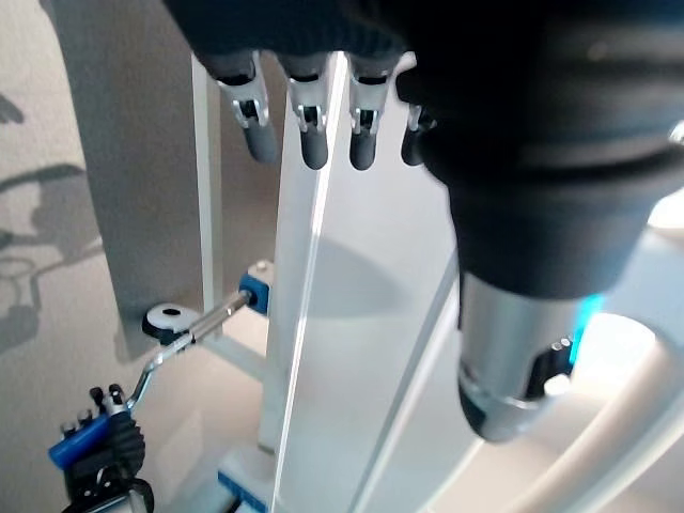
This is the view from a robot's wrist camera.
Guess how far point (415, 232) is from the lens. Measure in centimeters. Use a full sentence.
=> Point (415, 232) has a depth from the camera of 24.7 cm.
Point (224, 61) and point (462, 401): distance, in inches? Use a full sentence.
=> Measured point to point, point (224, 61) and point (462, 401) are 4.6 in apart.
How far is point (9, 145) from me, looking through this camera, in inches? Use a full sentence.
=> Relative to the camera, point (9, 145) sits at a depth of 18.8 in.
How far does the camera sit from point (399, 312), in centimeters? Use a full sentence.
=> The range from the camera to point (399, 312) is 28.0 cm.
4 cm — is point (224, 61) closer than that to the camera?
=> no
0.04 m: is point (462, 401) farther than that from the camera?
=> yes
